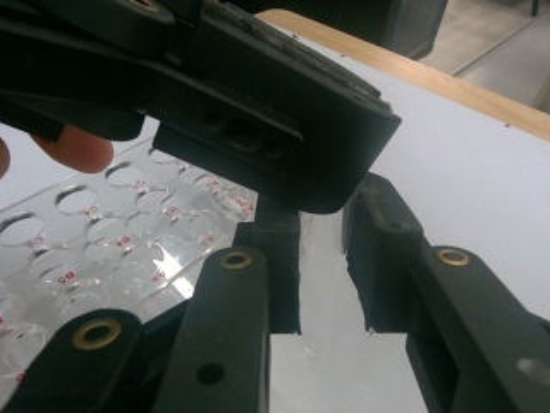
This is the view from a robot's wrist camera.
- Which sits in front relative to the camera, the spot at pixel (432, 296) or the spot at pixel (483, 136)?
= spot at pixel (432, 296)
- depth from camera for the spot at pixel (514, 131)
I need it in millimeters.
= 349
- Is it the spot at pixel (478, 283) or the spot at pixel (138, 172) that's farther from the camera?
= spot at pixel (138, 172)
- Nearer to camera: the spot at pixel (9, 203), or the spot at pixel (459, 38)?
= spot at pixel (9, 203)
